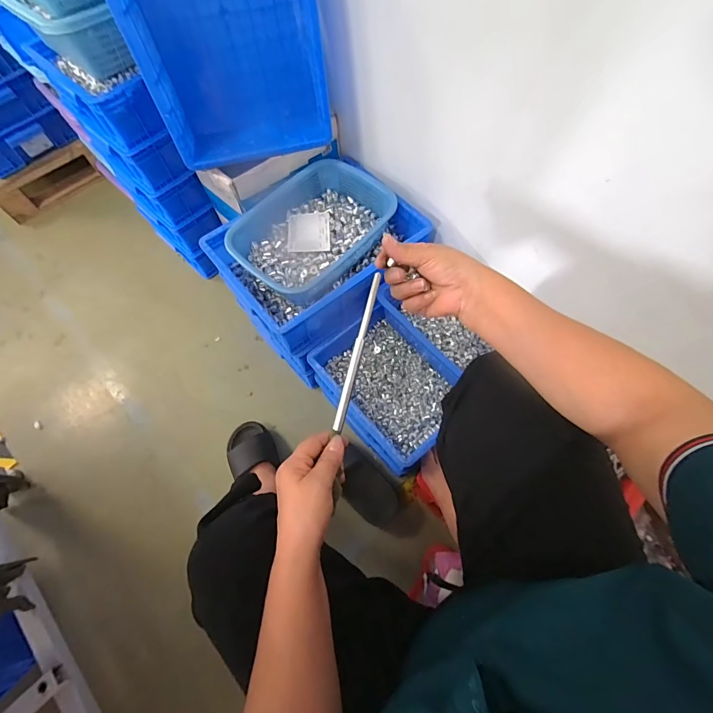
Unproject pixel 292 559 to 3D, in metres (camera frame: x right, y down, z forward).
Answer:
(-0.060, 0.189, 0.348)

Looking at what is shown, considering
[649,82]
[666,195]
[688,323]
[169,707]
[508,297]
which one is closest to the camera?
[508,297]

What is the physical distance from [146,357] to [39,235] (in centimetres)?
63.6

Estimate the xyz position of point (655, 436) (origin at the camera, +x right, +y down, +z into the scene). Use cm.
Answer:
(24.4, 6.5, 30.5)

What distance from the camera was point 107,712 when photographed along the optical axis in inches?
27.12

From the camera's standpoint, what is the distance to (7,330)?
3.566ft

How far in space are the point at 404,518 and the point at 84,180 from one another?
1.564 metres

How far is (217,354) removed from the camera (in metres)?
1.041

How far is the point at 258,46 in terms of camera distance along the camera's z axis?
0.718 meters

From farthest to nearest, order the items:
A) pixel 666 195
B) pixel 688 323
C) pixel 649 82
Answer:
1. pixel 688 323
2. pixel 666 195
3. pixel 649 82

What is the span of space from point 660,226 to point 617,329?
17.5cm

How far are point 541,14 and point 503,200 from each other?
25.5 centimetres

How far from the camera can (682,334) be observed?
1.894 ft

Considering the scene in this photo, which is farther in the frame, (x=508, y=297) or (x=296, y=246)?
(x=296, y=246)

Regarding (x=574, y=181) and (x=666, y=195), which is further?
(x=574, y=181)

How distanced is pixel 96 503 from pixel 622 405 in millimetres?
1049

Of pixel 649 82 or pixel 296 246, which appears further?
pixel 296 246

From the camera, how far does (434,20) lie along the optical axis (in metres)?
0.584

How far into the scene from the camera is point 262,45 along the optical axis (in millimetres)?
718

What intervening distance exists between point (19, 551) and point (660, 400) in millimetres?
1147

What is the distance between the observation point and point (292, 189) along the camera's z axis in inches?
34.24

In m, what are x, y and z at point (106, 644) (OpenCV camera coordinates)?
(-0.494, 0.570, 0.741)

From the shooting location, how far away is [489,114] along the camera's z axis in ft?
2.031
